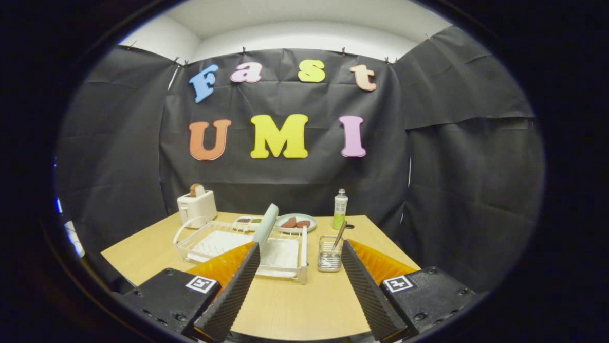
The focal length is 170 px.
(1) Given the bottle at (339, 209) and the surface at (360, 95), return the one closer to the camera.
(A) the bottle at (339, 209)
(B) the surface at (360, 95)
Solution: (A) the bottle at (339, 209)
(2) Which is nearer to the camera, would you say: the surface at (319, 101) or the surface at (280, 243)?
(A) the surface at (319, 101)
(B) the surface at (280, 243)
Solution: (B) the surface at (280, 243)
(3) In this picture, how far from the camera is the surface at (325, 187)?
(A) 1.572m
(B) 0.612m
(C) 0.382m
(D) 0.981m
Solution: (D) 0.981m
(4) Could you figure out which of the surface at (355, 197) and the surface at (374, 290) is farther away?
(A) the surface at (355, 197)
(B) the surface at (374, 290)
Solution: (A) the surface at (355, 197)
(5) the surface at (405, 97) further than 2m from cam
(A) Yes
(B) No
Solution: (B) No
